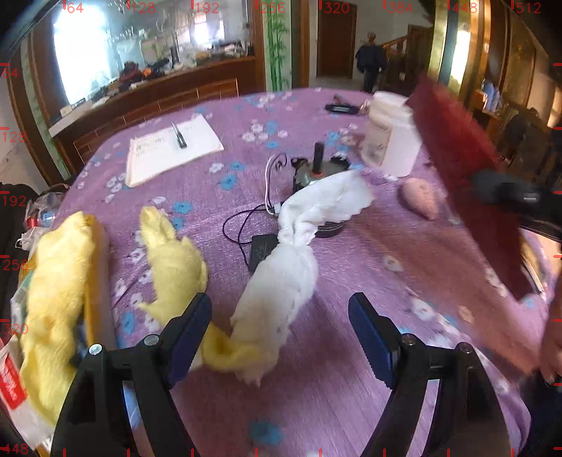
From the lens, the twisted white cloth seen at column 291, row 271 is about one hundred forty-six millimetres away.
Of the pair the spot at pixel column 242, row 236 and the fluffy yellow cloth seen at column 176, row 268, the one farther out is the spot at pixel column 242, row 236.
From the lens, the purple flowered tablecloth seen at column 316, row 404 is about one hundred nineteen millimetres away.
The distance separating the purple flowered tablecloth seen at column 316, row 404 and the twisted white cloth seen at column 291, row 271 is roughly one hundred two millimetres.
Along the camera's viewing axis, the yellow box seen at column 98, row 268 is one hundred sixty-one millimetres out.
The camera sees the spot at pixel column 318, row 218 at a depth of one hundred sixty-four millimetres.
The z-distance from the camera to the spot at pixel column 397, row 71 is two thousand two hundred twenty-seven millimetres.
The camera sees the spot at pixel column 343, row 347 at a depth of one hundred forty-six millimetres.
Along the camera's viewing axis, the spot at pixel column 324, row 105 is four hundred fifty-one millimetres out.
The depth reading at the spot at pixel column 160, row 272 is one hundred forty-two millimetres.
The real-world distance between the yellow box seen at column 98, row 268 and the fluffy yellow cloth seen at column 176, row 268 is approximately one hundred ten millimetres.
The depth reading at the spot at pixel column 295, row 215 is one hundred sixty-four millimetres.
